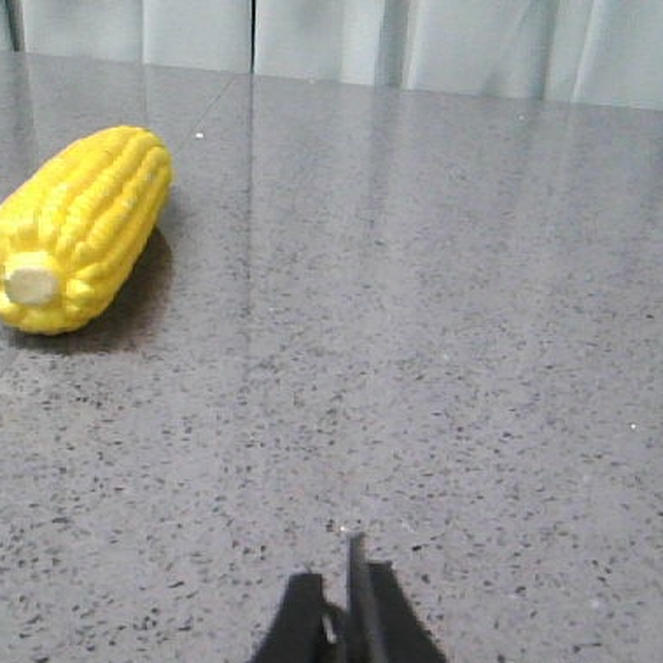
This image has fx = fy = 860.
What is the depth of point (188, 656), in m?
0.20
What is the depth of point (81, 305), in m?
0.29
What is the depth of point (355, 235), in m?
0.42
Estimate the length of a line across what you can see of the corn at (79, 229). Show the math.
Actual span ≈ 5.0 cm
Edges: (30, 180), (127, 276)
Span in the image = √((127 − 30)² + (276 − 180)²) = 136 px
